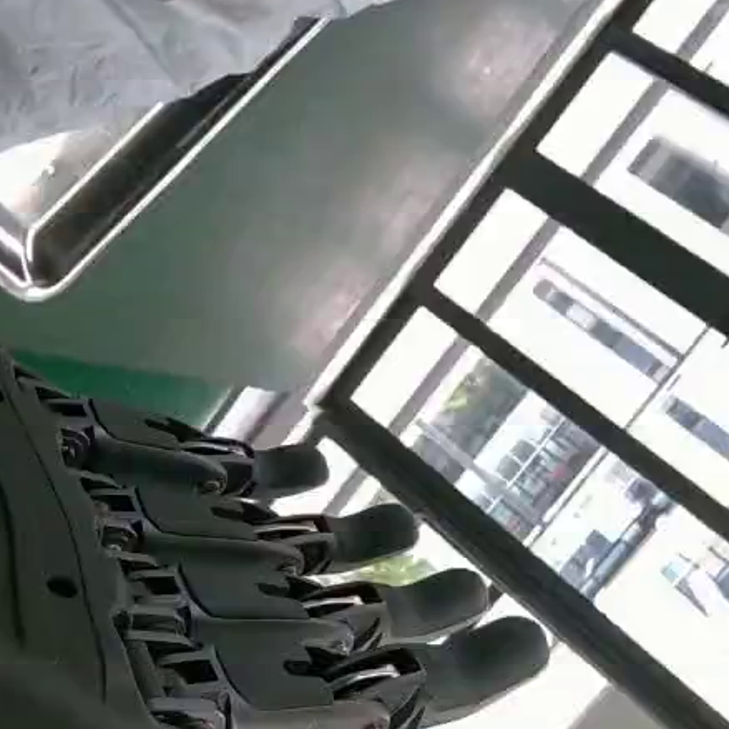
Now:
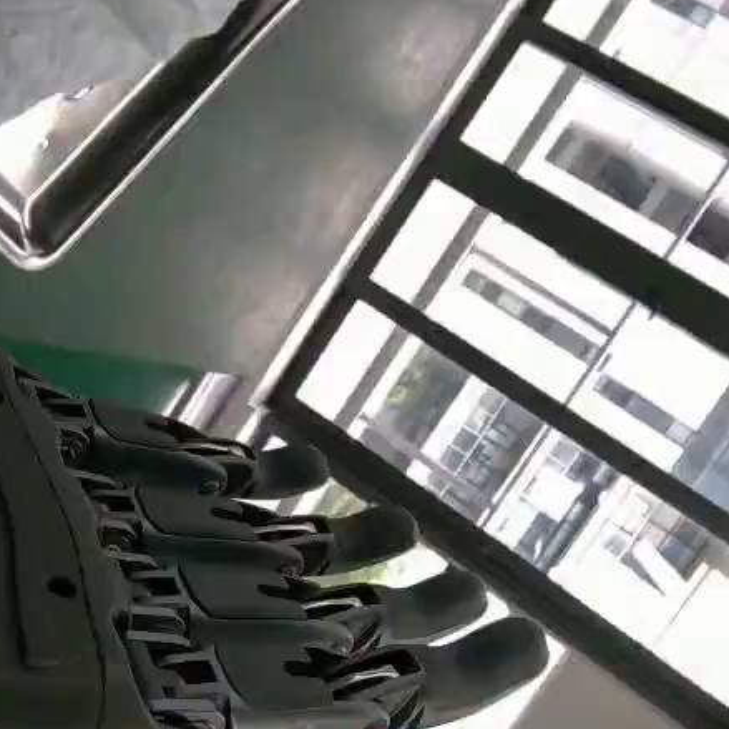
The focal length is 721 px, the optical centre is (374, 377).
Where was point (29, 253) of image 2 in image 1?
[29, 284]
